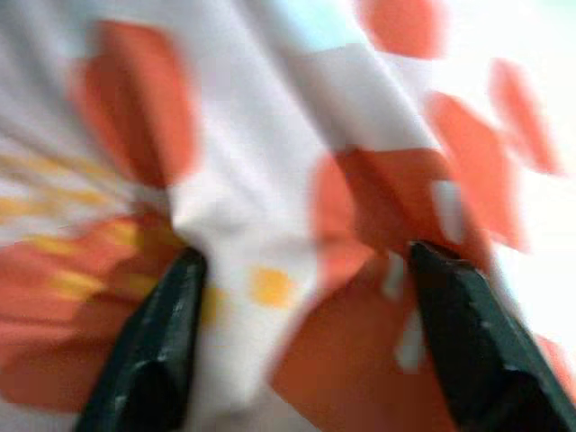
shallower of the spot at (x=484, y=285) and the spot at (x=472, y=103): the spot at (x=484, y=285)
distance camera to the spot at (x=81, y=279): 9.5 centimeters
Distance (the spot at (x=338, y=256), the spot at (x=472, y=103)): 6.3 centimeters
